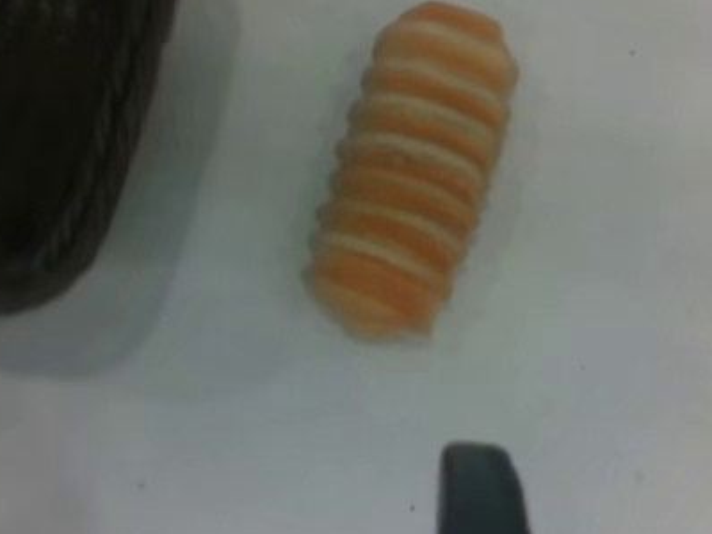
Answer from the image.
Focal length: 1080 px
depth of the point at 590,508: 16 in.
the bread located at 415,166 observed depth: 17 in.
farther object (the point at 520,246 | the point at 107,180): The point at 520,246.
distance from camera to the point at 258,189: 18 in.
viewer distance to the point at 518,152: 18 in.
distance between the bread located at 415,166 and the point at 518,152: 3 in.
